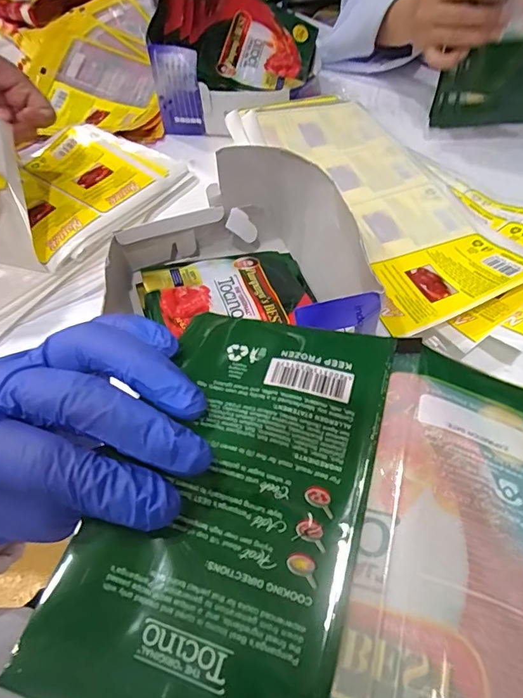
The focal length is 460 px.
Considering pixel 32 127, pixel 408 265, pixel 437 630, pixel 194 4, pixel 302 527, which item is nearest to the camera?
pixel 437 630

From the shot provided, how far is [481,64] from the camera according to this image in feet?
1.75

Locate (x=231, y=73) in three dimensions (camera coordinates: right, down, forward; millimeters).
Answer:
(-40, -360, 615)

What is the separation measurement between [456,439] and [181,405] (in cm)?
9.1

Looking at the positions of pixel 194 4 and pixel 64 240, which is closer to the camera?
pixel 64 240

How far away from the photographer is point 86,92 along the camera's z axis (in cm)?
66.3

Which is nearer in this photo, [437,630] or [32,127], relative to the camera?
[437,630]

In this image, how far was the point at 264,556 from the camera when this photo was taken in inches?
5.37

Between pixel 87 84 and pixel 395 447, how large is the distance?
731 mm

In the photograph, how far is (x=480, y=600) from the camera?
0.409ft

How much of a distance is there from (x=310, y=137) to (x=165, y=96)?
19.9 centimetres

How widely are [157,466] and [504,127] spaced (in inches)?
26.32

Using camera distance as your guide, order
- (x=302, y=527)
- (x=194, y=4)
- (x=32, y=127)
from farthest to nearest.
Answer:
(x=194, y=4) → (x=32, y=127) → (x=302, y=527)

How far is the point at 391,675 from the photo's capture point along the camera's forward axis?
0.377 ft

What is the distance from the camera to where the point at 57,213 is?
1.635 ft

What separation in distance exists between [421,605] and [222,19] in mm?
739

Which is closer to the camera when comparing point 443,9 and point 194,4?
point 443,9

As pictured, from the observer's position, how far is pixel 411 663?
116mm

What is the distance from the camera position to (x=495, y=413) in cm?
16.3

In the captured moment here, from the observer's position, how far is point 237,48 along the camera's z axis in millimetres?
633

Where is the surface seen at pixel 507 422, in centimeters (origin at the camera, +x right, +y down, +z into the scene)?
(8.4, 2.6, 16.2)

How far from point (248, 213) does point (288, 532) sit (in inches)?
14.94

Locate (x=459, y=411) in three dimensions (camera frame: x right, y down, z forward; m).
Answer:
(0.067, 0.021, 0.159)
